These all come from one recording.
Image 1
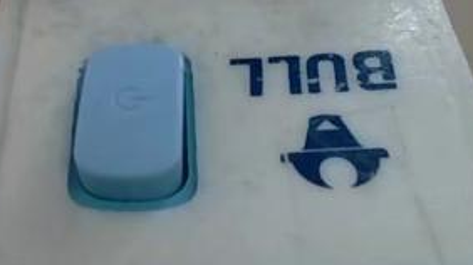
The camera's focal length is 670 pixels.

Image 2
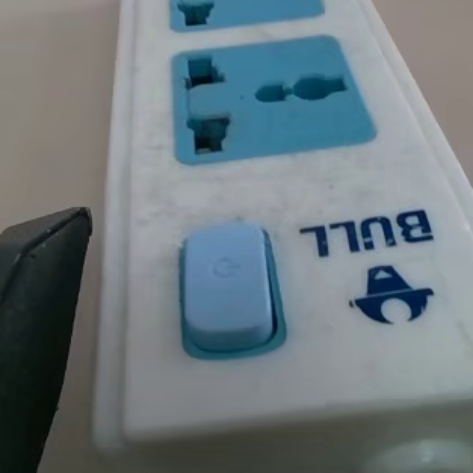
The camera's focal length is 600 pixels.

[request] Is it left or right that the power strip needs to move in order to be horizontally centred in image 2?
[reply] Left.
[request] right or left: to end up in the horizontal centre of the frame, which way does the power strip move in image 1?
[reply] Left.
